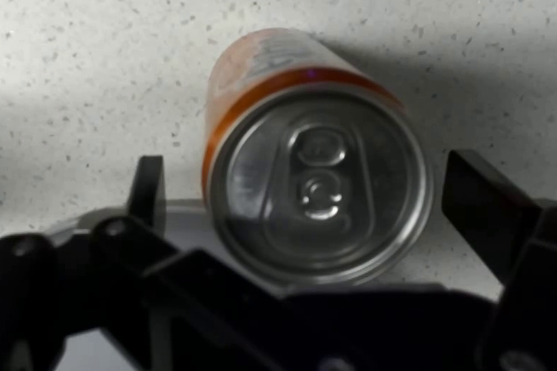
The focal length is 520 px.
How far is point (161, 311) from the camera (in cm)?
9.4
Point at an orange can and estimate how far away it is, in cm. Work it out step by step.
Location: (318, 178)
Opposite edges: (203, 156), (425, 156)
Apparent size = 425 − 203 = 222 px
Physical size ≈ 5.5 cm
Distance = focal length × physical size ÷ apparent size = 520 × 5.5 ÷ 222 = 12.9 cm
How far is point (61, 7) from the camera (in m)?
0.219
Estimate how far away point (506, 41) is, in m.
0.220
